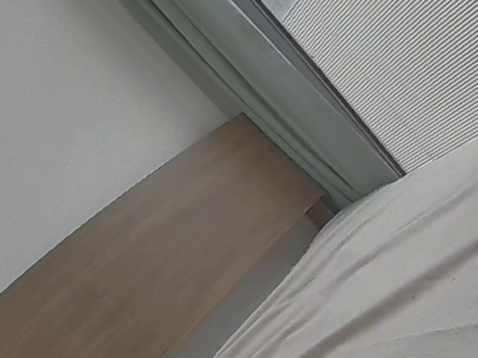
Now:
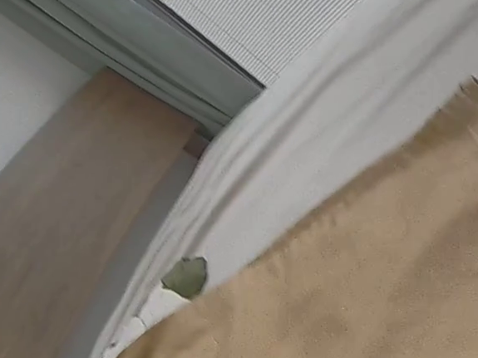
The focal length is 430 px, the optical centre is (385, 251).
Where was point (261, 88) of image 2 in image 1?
[398, 174]
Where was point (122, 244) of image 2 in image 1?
[220, 303]
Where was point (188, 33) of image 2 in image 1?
[333, 100]
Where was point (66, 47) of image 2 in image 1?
[207, 85]
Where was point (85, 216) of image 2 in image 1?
[189, 267]
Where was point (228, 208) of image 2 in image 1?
[339, 347]
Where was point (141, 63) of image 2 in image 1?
[280, 119]
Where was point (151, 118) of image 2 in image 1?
[279, 176]
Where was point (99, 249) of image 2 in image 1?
[195, 305]
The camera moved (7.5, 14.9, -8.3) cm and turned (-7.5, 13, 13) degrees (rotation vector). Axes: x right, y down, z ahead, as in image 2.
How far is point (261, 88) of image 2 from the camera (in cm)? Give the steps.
Same point in image 1: (398, 174)
Lens distortion: too large to triangulate
Depth by eye ≈ 130.7 cm
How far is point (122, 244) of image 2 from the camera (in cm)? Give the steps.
Same point in image 1: (220, 303)
Lens distortion: too large to triangulate
Depth by eye ≈ 110.7 cm
